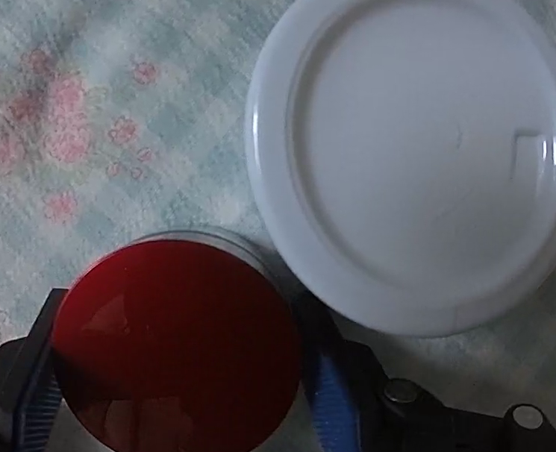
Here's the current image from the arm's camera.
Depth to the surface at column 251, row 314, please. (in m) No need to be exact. That's 0.09 m.
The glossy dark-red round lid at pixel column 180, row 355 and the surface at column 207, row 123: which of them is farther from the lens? The surface at column 207, row 123 lies farther out.
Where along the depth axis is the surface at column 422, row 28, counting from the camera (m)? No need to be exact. Close to 0.07 m.
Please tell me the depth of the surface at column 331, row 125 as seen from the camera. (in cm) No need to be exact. Around 7 cm.
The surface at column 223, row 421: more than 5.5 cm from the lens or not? yep
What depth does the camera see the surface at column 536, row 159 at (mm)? That's 76 mm.
